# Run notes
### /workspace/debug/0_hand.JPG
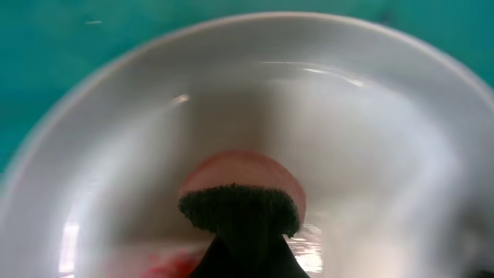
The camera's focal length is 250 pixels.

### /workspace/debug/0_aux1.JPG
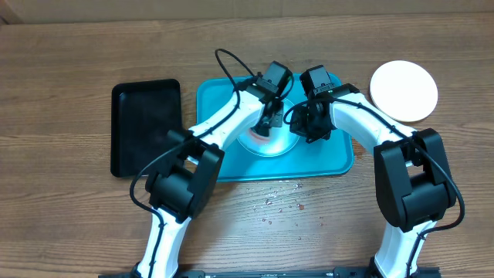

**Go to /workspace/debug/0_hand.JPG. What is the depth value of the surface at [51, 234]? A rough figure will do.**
Around 9 cm.

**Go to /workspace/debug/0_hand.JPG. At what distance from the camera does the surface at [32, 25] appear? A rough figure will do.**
Somewhere near 8 cm.

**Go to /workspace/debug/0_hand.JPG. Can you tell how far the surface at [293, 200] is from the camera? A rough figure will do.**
About 9 cm from the camera.

